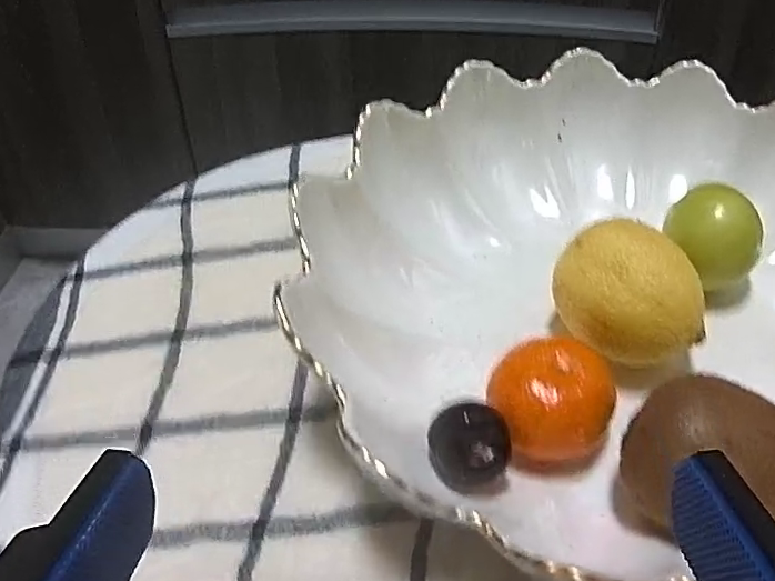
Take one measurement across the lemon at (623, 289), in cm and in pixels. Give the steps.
Physical size ≈ 6.1 cm
Edge pixels: (572, 239), (684, 350)
Apparent size = √((684 - 572)² + (350 - 239)²) = 158 px
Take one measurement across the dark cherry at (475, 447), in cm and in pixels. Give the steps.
Physical size ≈ 2.7 cm
Edge pixels: (428, 447), (510, 447)
Apparent size = 510 - 428 = 82 px
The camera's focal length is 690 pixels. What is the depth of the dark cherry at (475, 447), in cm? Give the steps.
Distance from the camera = focal length × physical size / apparent size = 690 × 2.7 / 82 = 22.7 cm
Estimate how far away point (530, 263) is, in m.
0.329
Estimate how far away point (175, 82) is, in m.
0.829
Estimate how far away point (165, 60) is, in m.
0.808
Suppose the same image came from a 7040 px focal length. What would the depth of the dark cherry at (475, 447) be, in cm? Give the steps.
Distance from the camera = focal length × physical size / apparent size = 7040 × 2.7 / 82 = 231.8 cm
